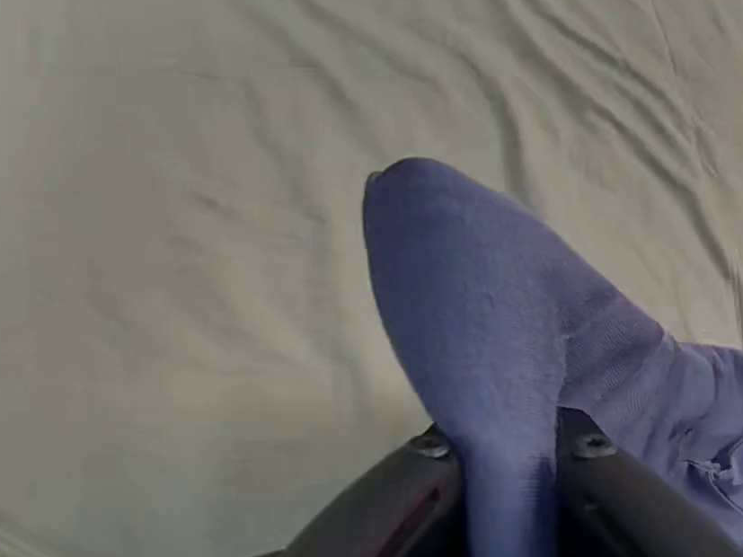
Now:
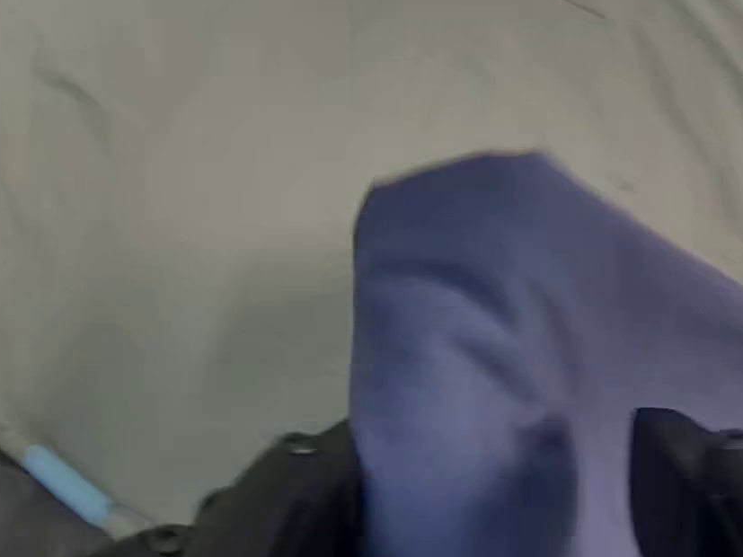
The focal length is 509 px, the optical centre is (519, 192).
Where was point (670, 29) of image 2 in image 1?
[305, 64]
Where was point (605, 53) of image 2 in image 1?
[242, 104]
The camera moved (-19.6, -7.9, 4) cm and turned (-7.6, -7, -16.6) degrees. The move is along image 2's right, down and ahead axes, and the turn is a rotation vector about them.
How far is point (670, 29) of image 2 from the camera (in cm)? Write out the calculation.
In image 1: (305, 64)
Lens distortion: too large to triangulate
Estimated depth: about 34.8 cm
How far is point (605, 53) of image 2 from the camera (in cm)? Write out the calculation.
In image 1: (242, 104)
Lens distortion: too large to triangulate
Estimated depth: about 32.6 cm
